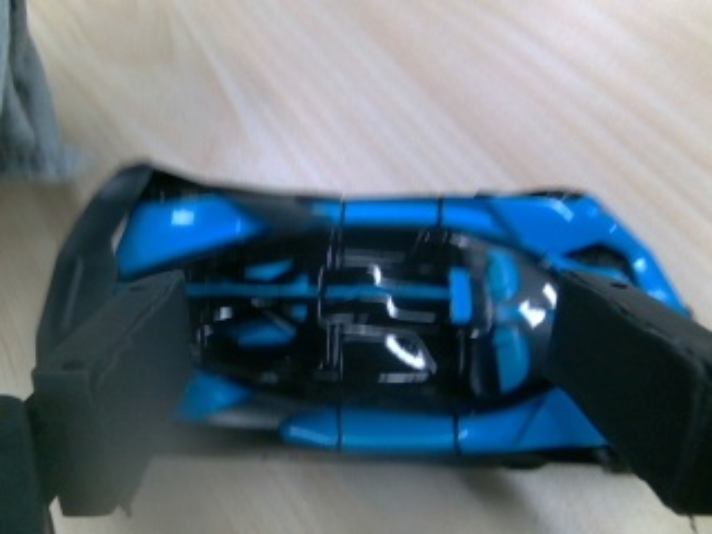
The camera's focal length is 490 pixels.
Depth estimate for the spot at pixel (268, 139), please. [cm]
16.2 cm, roughly.
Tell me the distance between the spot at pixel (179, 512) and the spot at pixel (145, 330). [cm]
Best guess: 7.0 cm.
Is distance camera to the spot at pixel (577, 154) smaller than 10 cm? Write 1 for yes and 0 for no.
0
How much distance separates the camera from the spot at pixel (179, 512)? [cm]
Around 11.5 cm.
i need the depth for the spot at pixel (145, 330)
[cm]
6.9 cm or so.
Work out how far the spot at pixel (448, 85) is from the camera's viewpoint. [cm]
17.3 cm or so.
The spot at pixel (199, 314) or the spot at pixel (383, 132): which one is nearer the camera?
Pretty sure it's the spot at pixel (199, 314).
